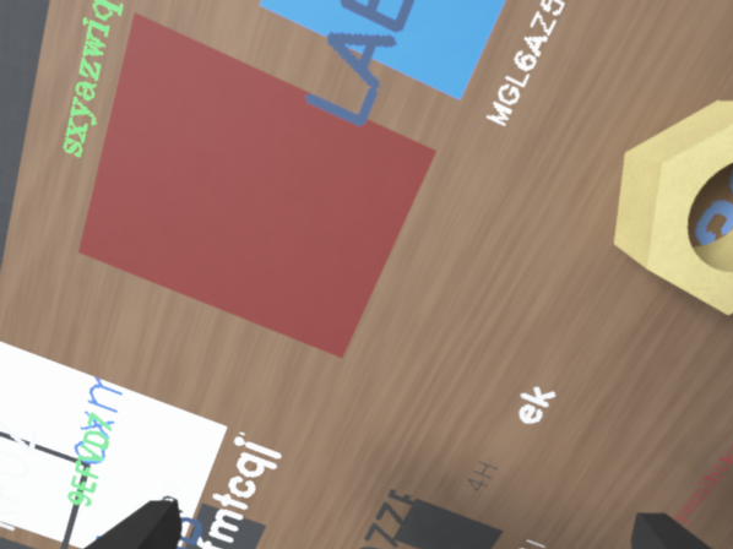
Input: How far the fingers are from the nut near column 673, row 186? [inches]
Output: Roughly 3.3 in.
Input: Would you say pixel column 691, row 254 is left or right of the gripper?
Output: I'm going with right.
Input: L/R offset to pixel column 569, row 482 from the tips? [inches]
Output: Just about 1.9 in right.
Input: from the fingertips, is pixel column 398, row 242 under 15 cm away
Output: Yes
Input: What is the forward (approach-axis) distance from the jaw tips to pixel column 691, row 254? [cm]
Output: Still 3.6 cm.
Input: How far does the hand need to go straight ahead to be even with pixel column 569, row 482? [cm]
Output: I'd say 5.5 cm.
